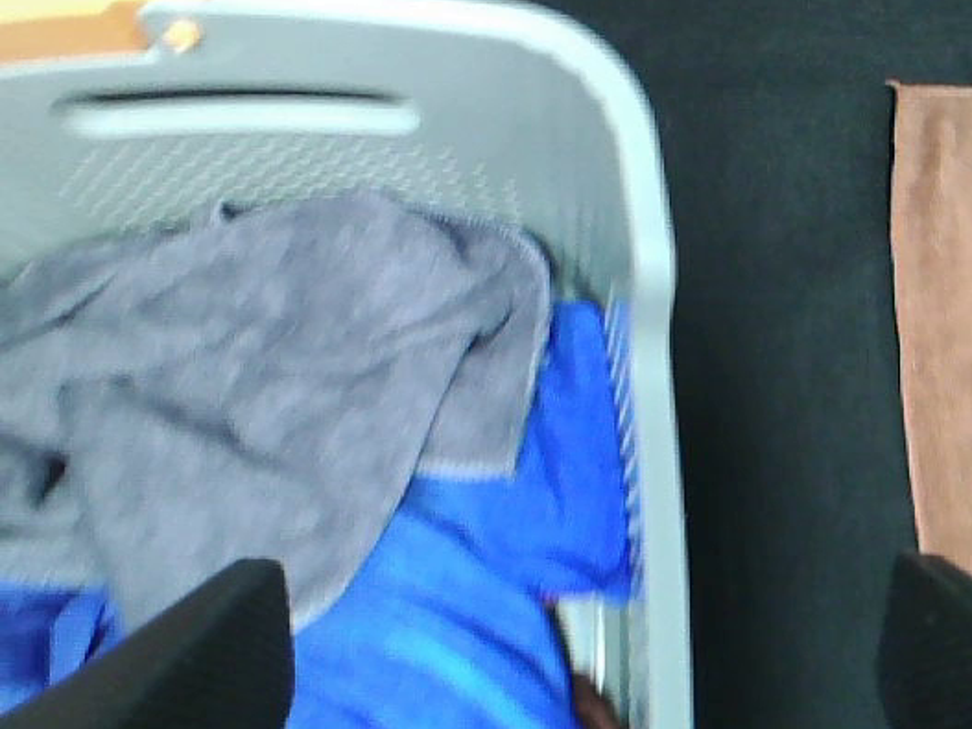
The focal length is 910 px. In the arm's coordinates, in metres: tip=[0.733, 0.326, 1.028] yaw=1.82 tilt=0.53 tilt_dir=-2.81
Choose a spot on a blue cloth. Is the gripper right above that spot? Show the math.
Blue cloth: at (445, 720)
Spot straight below the gripper: (597, 562)
Error right in the picture ≈ -0.053 m
Error up in the picture ≈ -0.056 m
Picture right, in the arm's axes = (cos(yaw), sin(yaw)) = (cos(1.82), sin(1.82)) = (-0.247, 0.969)
Picture up, in the arm's axes = (-sin(yaw), cos(yaw)) = (-0.969, -0.247)
Move = error right · picture right + error up · picture up = -0.053 · (-0.247, 0.969) + (-0.056) · (-0.969, -0.247) = (0.067, -0.038) m
New position = tip + move = (0.733, 0.326) + (0.067, -0.038) = (0.800, 0.288) m
Distance to move = √(0.067² + (-0.038)²) = 0.077 m
Lined up (within 0.02 m)? 0.077 ≥ 0.02, so no
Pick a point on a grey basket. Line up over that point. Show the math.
Grey basket: at (646, 349)
Spot straight below the gripper: (597, 562)
Error right in the picture ≈ 0.013 m
Error up in the picture ≈ 0.060 m
Picture right, in the arm's axes = (cos(yaw), sin(yaw)) = (cos(1.82), sin(1.82)) = (-0.247, 0.969)
Picture up, in the arm's axes = (-sin(yaw), cos(yaw)) = (-0.969, -0.247)
Move = error right · picture right + error up · picture up = 0.013 · (-0.247, 0.969) + 0.060 · (-0.969, -0.247) = (-0.061, -0.002) m
New position = tip + move = (0.733, 0.326) + (-0.061, -0.002) = (0.672, 0.324) m
Distance to move = √((-0.061)² + (-0.002)²) = 0.061 m
Already lined up (within 0.02 m)? 0.061 ≥ 0.02, so no
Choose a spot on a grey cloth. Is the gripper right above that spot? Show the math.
Grey cloth: at (260, 388)
Spot straight below the gripper: (597, 562)
Error right in the picture ≈ -0.133 m
Error up in the picture ≈ 0.065 m
Picture right, in the arm's axes = (cos(yaw), sin(yaw)) = (cos(1.82), sin(1.82)) = (-0.247, 0.969)
Picture up, in the arm's axes = (-sin(yaw), cos(yaw)) = (-0.969, -0.247)
Move = error right · picture right + error up · picture up = -0.133 · (-0.247, 0.969) + 0.065 · (-0.969, -0.247) = (-0.030, -0.145) m
New position = tip + move = (0.733, 0.326) + (-0.030, -0.145) = (0.703, 0.181) m
Distance to move = √((-0.030)² + (-0.145)²) = 0.148 m
Lined up (within 0.02 m)? 0.148 ≥ 0.02, so no
